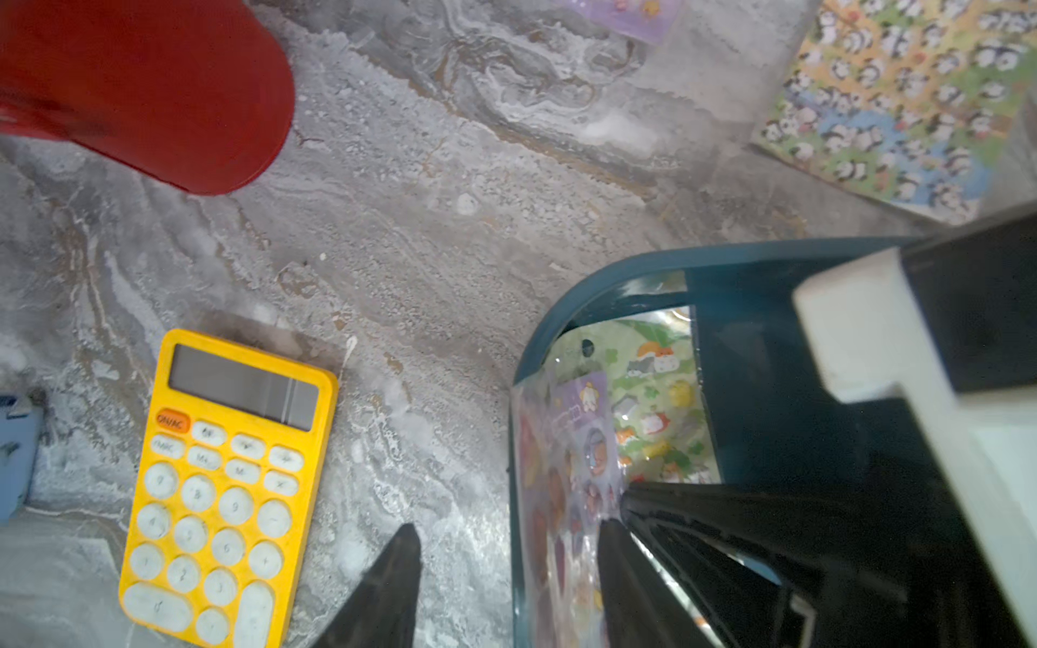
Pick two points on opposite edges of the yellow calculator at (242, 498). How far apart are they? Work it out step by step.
Physical size ≈ 8.5 cm
Edges: (138, 476), (311, 513)
Apparent size = sqrt((311 - 138)^2 + (513 - 476)^2) = 177 px
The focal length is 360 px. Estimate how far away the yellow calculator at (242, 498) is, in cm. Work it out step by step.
Distance from the camera = focal length * physical size / apparent size = 360 * 8.5 / 177 = 17.3 cm
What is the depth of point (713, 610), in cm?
11.9
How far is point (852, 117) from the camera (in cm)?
16.5
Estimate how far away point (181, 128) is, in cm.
14.6
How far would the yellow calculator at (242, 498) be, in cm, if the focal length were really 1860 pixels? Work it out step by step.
Distance from the camera = focal length * physical size / apparent size = 1860 * 8.5 / 177 = 89.3 cm
